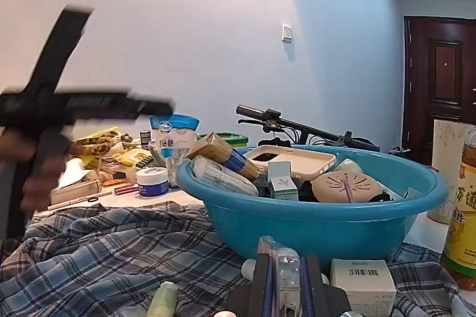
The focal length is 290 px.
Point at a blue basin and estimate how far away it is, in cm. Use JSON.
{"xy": [330, 212], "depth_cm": 22.0}
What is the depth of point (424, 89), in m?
3.549
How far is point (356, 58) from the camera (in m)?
2.247
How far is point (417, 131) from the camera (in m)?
3.782
